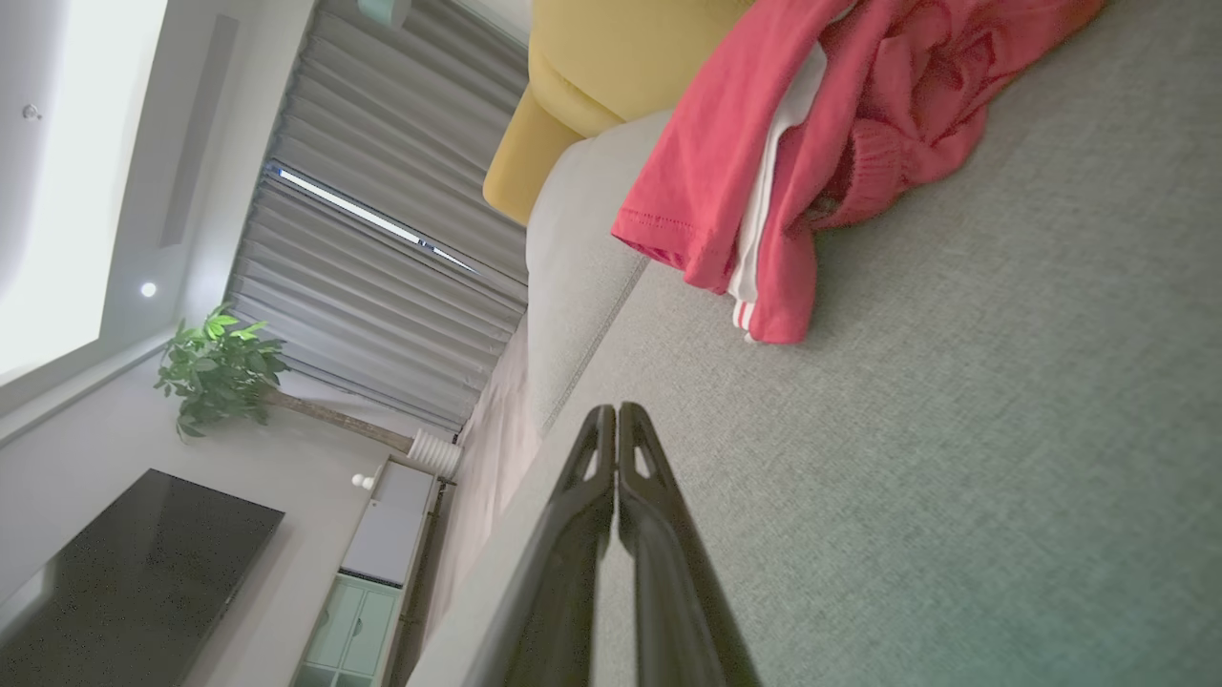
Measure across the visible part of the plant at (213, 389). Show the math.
Real span ≈ 79.5 cm
Opposite edges: (195, 436), (241, 320)
Span in pixels = √((241 − 195)² + (436 − 320)²) = 125 px
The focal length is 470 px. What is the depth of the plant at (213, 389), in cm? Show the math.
Distance from the camera = focal length × real span / span in pixels = 470 × 79.5 / 125 = 298.9 cm
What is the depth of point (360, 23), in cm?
291.3
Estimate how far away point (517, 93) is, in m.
3.212
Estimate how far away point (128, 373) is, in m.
2.934
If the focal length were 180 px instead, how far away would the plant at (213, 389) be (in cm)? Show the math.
Distance from the camera = focal length × real span / span in pixels = 180 × 79.5 / 125 = 114.5 cm
